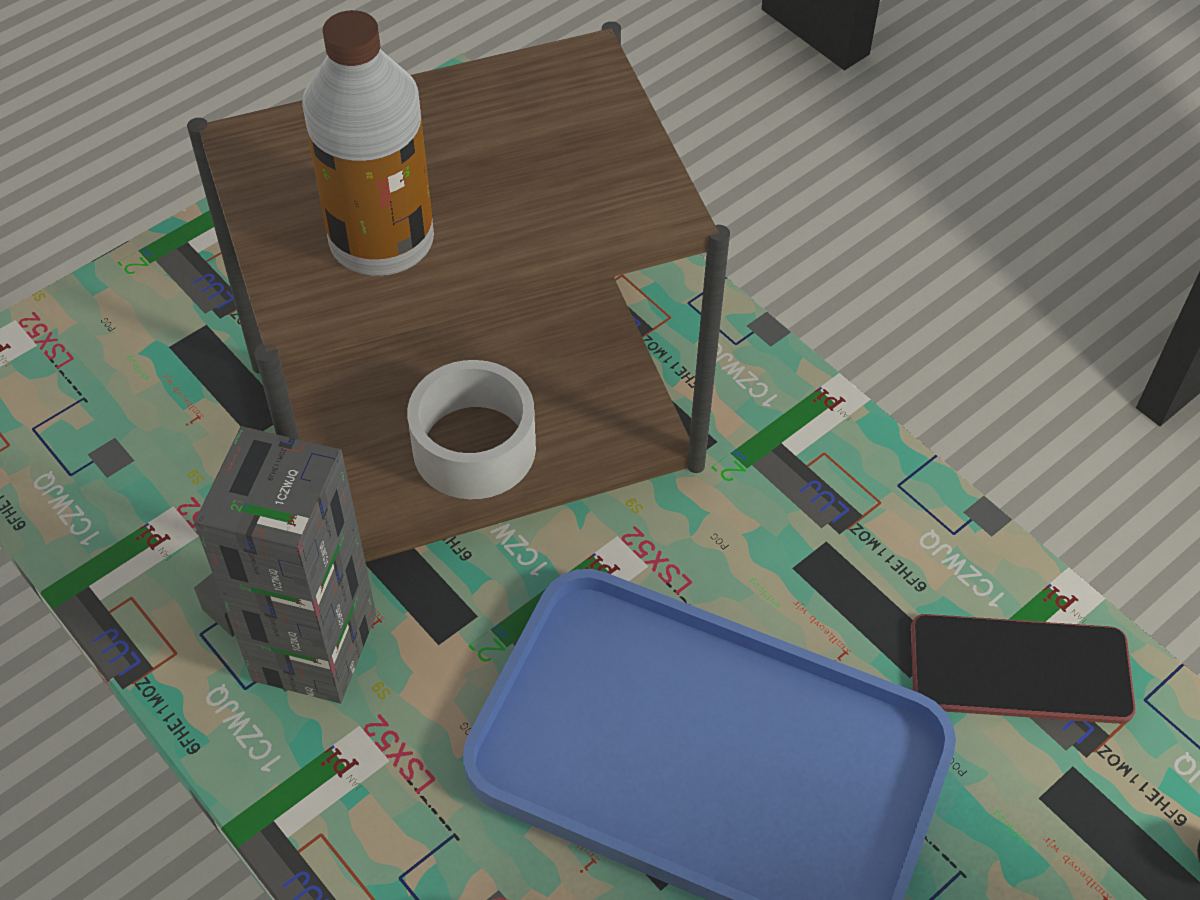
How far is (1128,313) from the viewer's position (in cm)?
228.2

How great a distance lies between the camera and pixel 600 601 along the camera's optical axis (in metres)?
1.179

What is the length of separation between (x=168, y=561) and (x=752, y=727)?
1.435 ft

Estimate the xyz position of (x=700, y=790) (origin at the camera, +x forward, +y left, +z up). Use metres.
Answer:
(1.098, -0.067, -0.227)

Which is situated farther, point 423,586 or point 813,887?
point 423,586

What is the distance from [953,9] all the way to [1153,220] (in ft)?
1.668

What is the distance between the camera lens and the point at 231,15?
261.3 centimetres

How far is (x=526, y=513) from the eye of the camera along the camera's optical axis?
1221mm

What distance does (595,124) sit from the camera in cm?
108.9

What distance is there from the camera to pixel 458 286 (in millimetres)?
1008

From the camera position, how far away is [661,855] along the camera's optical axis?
1072mm

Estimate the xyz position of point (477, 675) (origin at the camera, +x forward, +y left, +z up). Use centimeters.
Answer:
(114.8, 8.5, -15.7)

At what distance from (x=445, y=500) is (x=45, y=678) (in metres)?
0.946

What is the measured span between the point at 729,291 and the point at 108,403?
50.0 cm

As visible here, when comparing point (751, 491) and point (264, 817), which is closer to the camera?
point (264, 817)

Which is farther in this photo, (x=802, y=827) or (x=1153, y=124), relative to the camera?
(x=1153, y=124)

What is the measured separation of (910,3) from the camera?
264.3cm
